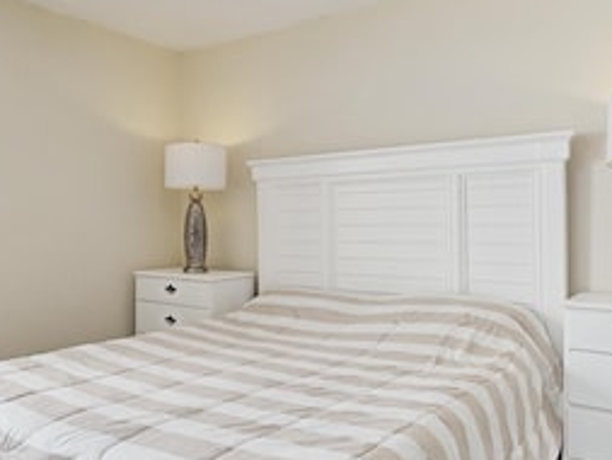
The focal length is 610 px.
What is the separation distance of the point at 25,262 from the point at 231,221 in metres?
1.30

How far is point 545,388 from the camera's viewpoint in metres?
2.47

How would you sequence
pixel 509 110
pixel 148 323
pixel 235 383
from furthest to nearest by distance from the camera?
pixel 148 323 > pixel 509 110 > pixel 235 383

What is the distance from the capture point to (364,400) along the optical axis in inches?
67.7

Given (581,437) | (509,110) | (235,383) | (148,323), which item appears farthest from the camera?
(148,323)

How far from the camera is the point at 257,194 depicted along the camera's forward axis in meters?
3.58

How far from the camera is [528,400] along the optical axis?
7.35 ft

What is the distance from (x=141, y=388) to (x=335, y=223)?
171 centimetres

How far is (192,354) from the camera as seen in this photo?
2.24m

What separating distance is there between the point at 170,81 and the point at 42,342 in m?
1.88

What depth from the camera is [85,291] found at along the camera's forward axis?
331cm

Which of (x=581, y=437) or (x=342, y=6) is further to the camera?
(x=342, y=6)

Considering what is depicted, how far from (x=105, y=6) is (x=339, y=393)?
7.86 ft

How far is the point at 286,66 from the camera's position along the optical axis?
359 cm

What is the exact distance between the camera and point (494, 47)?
9.83 feet

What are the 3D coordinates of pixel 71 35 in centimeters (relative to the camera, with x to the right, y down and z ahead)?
(-132, -108, 322)

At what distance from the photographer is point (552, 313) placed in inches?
108

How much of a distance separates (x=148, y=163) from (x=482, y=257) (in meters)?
2.03

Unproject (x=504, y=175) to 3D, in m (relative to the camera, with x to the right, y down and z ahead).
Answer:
(0.83, -0.24, 2.85)

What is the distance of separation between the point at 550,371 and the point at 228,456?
167 cm

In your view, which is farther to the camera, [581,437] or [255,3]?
[255,3]

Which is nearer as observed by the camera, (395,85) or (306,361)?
(306,361)

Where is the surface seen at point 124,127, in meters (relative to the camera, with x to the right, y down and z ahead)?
(-1.12, -0.63, 3.58)
